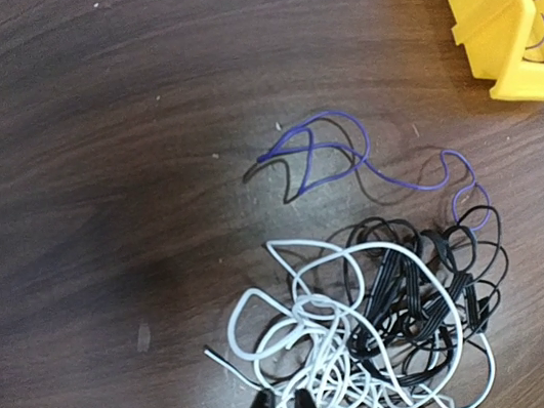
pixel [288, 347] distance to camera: 18 cm
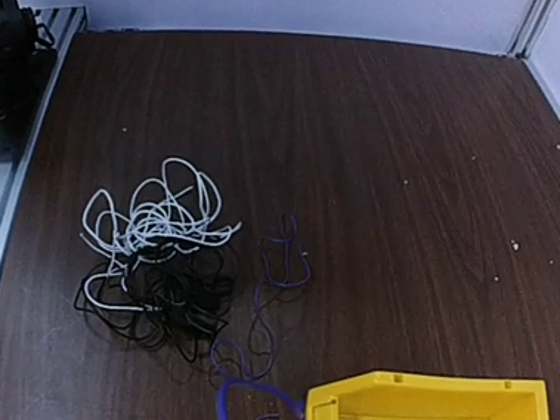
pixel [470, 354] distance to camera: 43 cm
